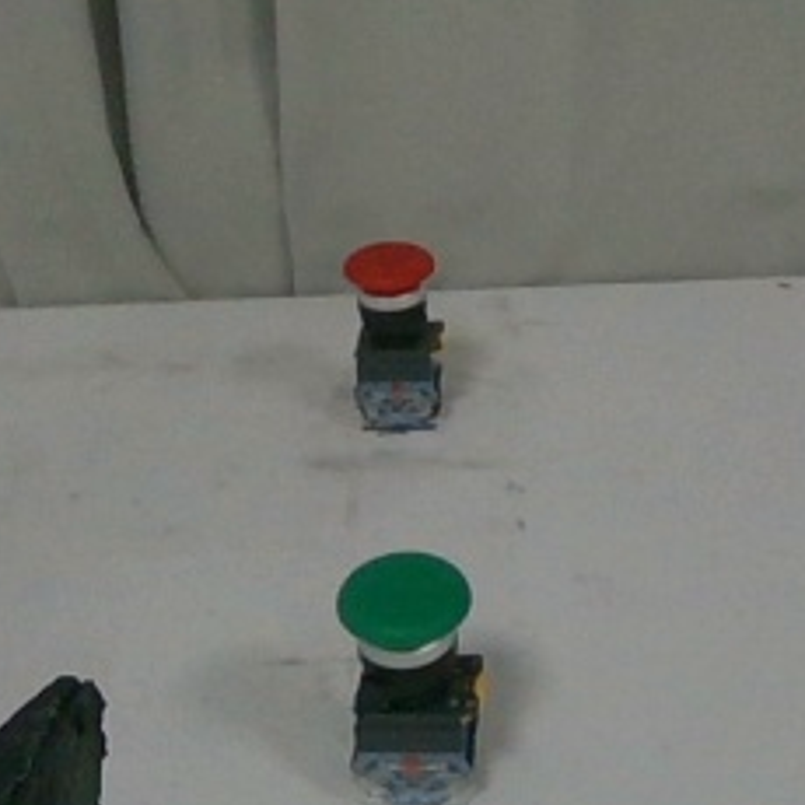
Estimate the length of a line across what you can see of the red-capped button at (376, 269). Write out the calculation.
Actual span ≈ 3.6 cm
Opposite edges: (344, 269), (432, 269)
Span in the image = 432 − 344 = 88 px
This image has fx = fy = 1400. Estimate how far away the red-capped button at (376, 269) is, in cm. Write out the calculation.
Distance from the camera = focal length × actual span / span in the image = 1400 × 3.6 / 88 = 57.3 cm
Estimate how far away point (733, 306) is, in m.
0.703
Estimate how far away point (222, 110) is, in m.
0.645
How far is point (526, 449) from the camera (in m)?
0.595
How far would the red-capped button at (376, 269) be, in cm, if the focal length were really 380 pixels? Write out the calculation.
Distance from the camera = focal length × actual span / span in the image = 380 × 3.6 / 88 = 15.5 cm
